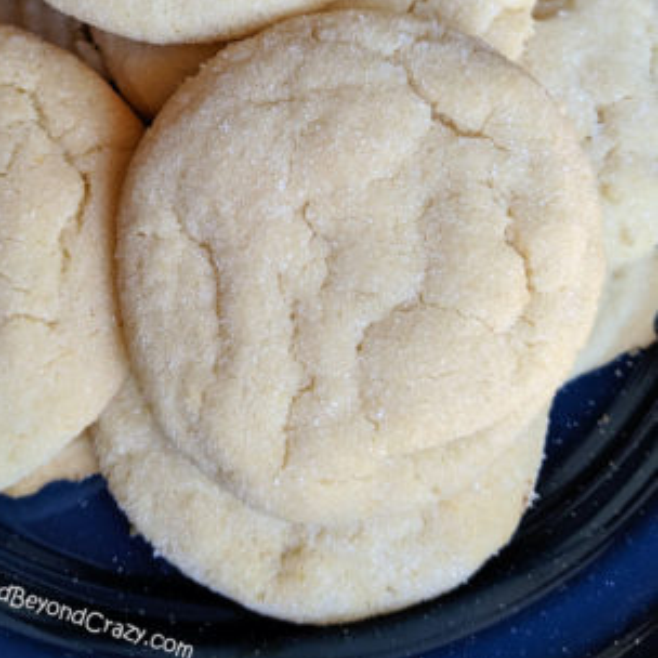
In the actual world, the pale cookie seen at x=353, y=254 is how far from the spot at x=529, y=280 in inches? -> 1.0 inches.
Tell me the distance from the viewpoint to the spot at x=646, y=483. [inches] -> 10.7 inches.
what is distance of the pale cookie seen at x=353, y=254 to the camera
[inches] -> 9.6 inches.
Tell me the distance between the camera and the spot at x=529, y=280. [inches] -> 9.5 inches.
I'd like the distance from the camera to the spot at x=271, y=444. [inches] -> 9.5 inches.
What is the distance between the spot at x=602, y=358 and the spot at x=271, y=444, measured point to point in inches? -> 2.5 inches.
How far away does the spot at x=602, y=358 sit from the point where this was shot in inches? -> 10.9 inches.
